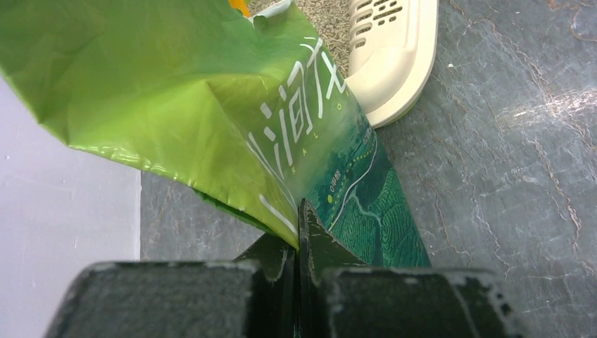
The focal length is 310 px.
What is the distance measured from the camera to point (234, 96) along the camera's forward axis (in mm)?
88

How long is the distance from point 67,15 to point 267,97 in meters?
0.053

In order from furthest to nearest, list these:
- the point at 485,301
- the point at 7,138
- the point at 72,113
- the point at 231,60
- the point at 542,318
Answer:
the point at 7,138, the point at 542,318, the point at 231,60, the point at 72,113, the point at 485,301

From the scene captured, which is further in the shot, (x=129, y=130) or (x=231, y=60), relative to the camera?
(x=231, y=60)

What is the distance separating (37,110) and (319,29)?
0.342m

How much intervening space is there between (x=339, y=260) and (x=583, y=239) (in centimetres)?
25.5

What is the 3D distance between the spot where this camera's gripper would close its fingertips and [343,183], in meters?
0.027

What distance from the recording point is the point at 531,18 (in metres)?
0.265

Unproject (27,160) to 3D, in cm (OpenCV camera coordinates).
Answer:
(-44.4, -1.5, 48.4)

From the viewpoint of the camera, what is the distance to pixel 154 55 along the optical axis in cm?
7.9

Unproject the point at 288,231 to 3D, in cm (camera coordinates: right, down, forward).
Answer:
(-0.5, 1.9, 9.6)

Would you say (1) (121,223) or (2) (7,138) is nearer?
(2) (7,138)

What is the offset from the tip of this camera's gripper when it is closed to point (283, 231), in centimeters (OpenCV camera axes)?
(-0.4, 0.0, -5.6)

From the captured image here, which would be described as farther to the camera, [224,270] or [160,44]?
[160,44]

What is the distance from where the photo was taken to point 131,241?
1.916 ft

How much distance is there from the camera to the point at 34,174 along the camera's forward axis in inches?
19.19

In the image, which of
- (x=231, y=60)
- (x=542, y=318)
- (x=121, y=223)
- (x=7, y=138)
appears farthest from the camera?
(x=121, y=223)

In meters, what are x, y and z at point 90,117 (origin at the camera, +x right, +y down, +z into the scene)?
(-0.048, -0.012, 0.067)

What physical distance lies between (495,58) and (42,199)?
0.656 metres

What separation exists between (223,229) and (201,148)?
40.4cm

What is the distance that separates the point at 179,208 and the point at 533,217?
49.1 cm

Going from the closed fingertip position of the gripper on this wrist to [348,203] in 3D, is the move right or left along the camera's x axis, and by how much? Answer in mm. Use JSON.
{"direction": "right", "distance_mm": 26}

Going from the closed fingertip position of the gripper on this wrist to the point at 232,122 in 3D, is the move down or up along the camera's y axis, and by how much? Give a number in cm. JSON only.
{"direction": "up", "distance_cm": 3.2}

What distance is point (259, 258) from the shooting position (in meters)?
0.081

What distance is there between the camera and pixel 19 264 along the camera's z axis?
45.3cm

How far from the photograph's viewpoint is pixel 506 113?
0.267 meters

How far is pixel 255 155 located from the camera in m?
0.092
